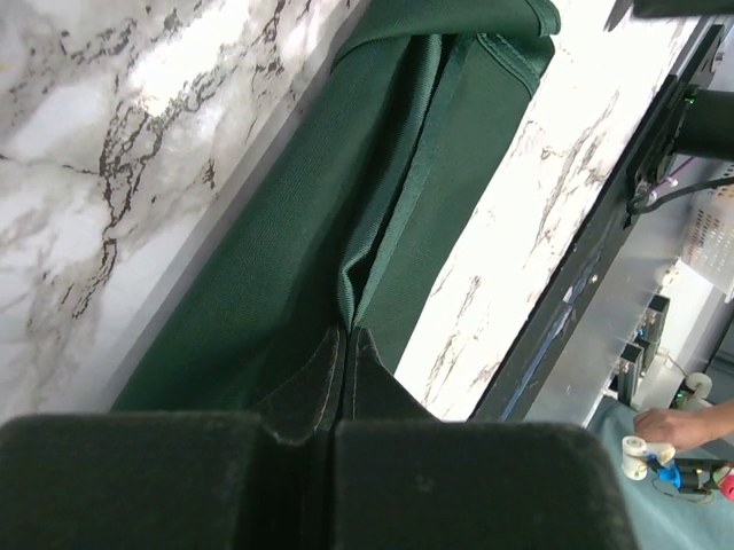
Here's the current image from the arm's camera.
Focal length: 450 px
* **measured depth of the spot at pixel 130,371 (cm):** 12.4
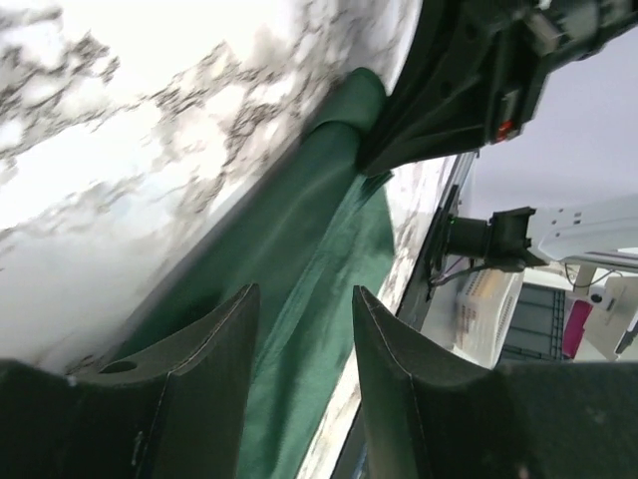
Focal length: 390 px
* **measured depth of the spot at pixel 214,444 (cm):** 8.2
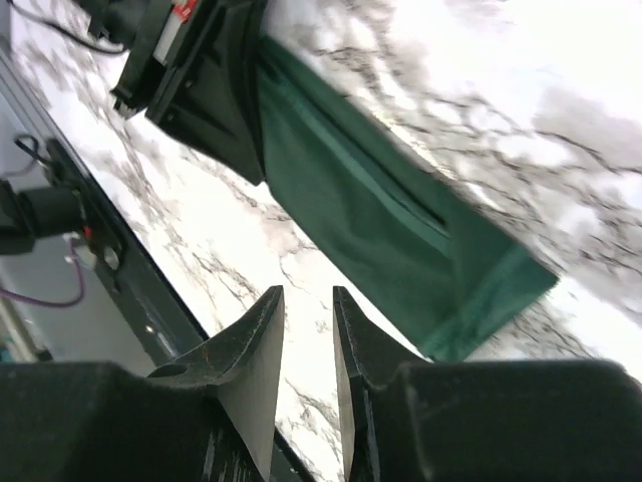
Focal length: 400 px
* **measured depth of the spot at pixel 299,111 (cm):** 25.0
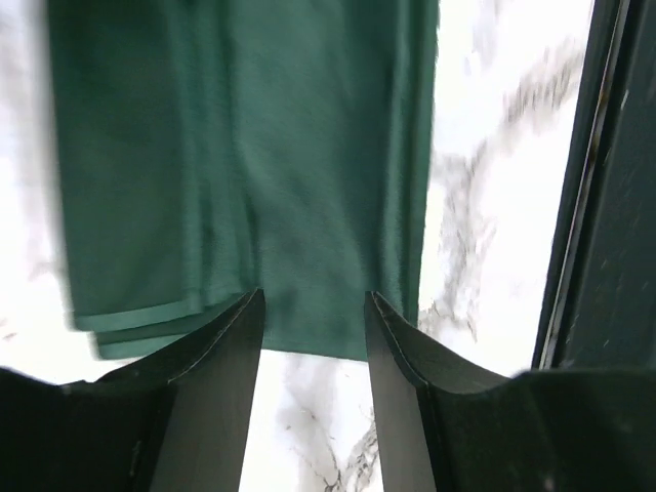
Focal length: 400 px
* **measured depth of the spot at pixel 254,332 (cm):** 12.4
